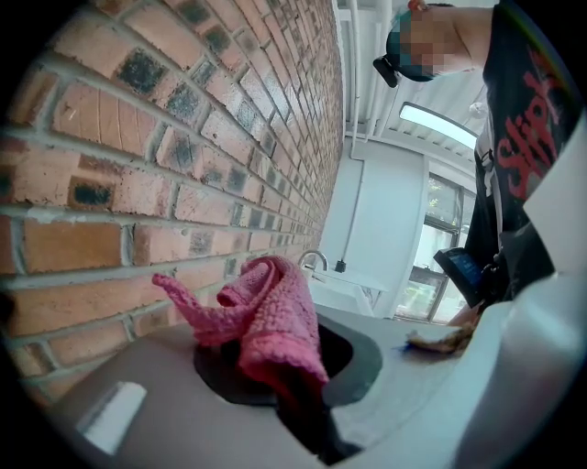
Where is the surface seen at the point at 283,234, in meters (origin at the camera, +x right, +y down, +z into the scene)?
(-0.044, 0.006, 0.549)

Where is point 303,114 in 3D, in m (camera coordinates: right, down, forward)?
(0.028, -0.416, 0.398)

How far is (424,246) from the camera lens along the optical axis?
1753mm

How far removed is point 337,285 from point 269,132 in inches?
40.02

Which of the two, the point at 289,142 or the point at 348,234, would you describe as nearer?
the point at 289,142

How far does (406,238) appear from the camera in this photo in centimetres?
161.8

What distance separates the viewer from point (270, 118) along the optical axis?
10.43 inches

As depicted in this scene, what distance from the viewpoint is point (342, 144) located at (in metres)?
1.715

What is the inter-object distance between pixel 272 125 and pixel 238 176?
0.162 meters

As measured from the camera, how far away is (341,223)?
6.190 feet

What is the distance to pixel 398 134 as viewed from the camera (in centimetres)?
151.6

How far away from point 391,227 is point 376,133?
4.354 ft

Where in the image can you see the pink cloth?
(268, 323)

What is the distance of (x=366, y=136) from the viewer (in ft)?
5.153

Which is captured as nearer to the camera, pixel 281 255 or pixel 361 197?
pixel 281 255

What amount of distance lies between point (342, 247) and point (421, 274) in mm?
1465

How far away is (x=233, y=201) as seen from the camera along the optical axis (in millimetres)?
253

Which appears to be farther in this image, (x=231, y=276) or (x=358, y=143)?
(x=358, y=143)
